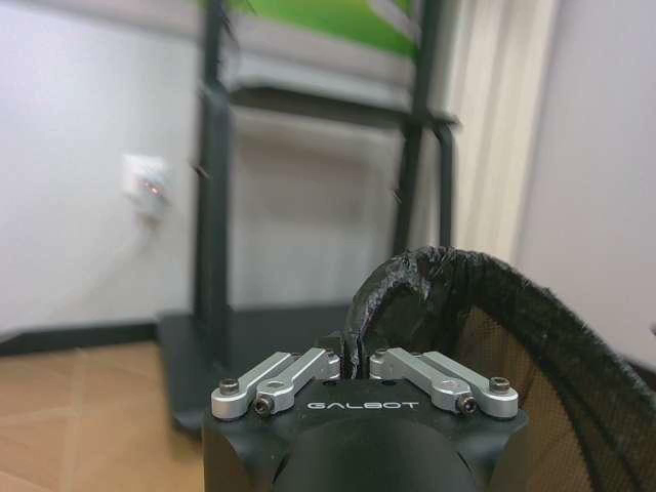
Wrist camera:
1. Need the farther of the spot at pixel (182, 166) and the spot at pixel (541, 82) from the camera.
The spot at pixel (541, 82)
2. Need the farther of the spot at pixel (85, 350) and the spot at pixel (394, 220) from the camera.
The spot at pixel (394, 220)
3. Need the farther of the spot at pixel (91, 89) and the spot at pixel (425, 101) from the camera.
The spot at pixel (425, 101)
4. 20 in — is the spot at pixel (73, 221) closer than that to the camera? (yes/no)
No
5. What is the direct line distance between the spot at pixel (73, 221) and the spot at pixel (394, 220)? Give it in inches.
~30.1 in
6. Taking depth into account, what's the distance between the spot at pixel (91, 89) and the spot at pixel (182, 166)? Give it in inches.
~9.0 in
